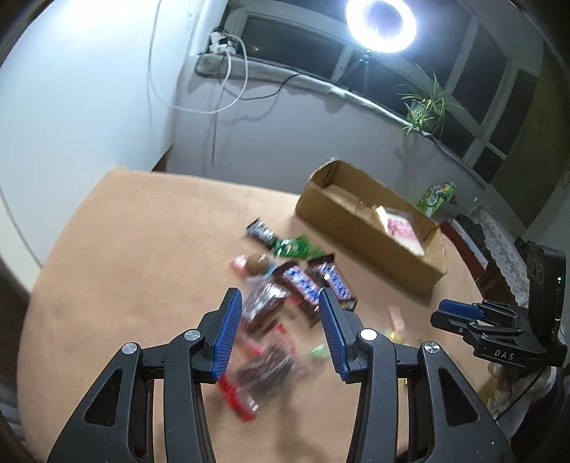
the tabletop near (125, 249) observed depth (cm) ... 20.5
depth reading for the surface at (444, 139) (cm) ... 138.5
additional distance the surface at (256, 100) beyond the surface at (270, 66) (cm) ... 7.7
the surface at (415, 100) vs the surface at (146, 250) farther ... surface at (415, 100)
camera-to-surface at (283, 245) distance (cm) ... 28.0
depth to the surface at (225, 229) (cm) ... 27.6
